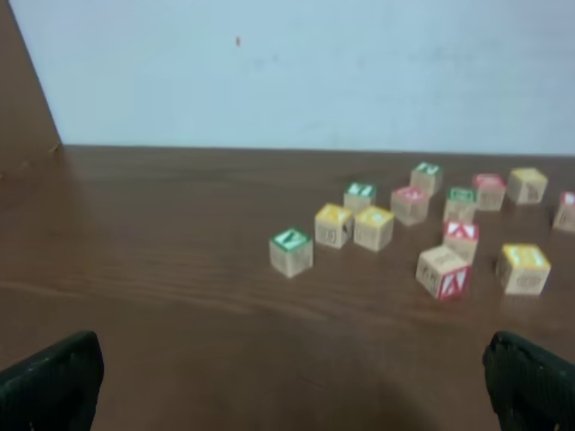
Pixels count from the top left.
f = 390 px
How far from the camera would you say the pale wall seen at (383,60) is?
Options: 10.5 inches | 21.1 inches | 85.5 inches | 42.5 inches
21.1 inches
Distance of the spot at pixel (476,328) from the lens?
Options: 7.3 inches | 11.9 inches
11.9 inches
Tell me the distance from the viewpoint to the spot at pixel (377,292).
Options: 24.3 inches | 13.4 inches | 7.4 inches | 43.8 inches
13.4 inches
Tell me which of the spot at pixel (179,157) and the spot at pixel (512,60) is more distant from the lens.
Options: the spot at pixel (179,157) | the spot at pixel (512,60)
the spot at pixel (179,157)
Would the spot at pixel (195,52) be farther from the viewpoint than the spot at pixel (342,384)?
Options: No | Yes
Yes
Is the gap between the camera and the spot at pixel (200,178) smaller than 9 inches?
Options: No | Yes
No
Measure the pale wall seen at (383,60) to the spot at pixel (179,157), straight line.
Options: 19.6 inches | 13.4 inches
13.4 inches
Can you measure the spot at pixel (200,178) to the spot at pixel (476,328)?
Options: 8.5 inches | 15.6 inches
15.6 inches
